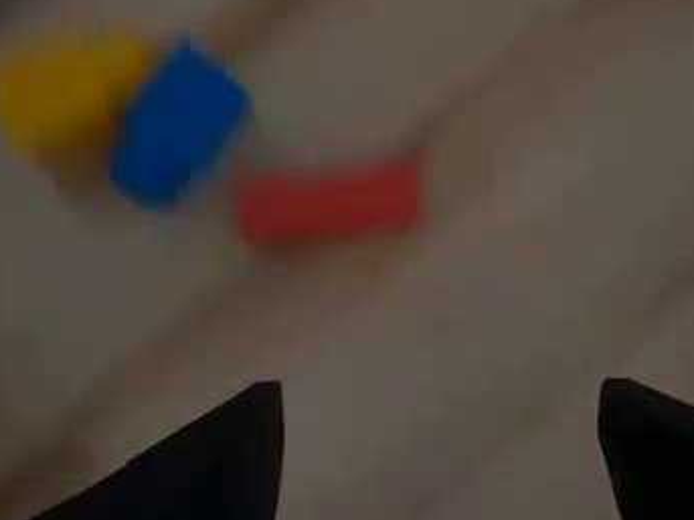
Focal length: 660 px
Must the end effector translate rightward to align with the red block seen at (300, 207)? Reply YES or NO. NO.
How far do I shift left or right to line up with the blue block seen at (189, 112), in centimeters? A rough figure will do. 8 cm left to line up with the blue block seen at (189, 112).
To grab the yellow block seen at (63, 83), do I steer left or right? My answer: left.
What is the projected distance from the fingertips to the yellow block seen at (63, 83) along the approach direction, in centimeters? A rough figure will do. About 15 cm, forward only.
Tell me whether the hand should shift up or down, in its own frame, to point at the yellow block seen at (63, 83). In the end effector's frame, pointing straight at the yellow block seen at (63, 83) requires the gripper to move up.
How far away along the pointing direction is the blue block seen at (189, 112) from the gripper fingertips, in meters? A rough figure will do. Around 0.15 m forward.
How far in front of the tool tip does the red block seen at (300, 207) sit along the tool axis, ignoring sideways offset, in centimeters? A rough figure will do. Looks like 16 cm.
